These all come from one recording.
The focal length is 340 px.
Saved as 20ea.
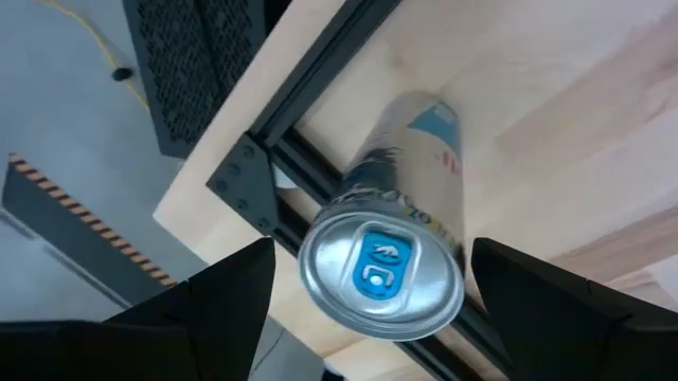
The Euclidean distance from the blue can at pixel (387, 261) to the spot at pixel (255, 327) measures 48 mm.
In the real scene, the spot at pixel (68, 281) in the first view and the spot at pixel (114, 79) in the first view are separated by 1580 mm, point to point.
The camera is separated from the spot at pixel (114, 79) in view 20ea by 1364 mm.
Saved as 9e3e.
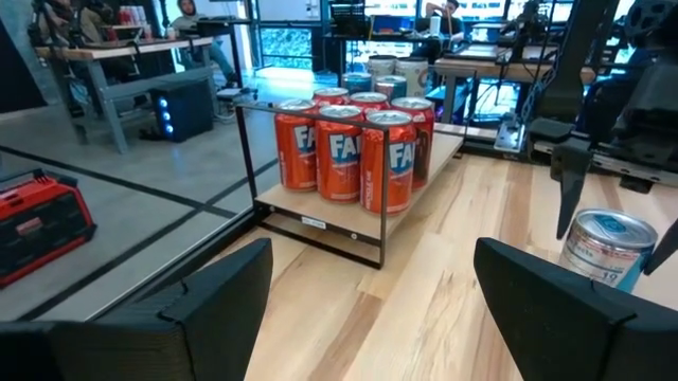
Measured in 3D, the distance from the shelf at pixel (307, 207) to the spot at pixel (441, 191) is 269 mm.
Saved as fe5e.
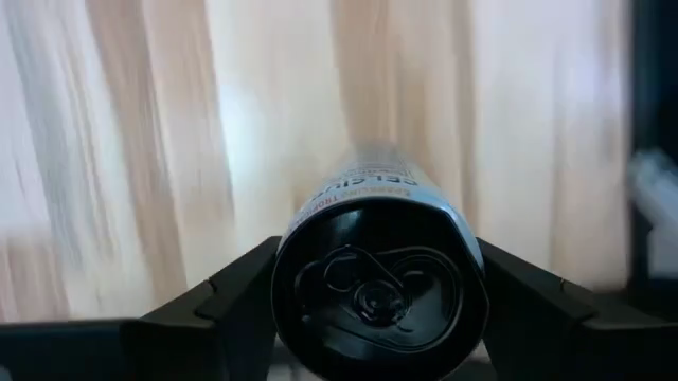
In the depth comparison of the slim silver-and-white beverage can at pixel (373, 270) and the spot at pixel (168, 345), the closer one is the spot at pixel (168, 345).
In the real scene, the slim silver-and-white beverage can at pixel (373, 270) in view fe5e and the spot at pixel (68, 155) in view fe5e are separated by 251 mm, point to point.
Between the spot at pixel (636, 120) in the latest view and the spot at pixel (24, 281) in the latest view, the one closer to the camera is the spot at pixel (24, 281) in the latest view.
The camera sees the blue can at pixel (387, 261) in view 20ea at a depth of 117 mm.
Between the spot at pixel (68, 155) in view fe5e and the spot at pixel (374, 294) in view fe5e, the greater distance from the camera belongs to the spot at pixel (68, 155) in view fe5e.
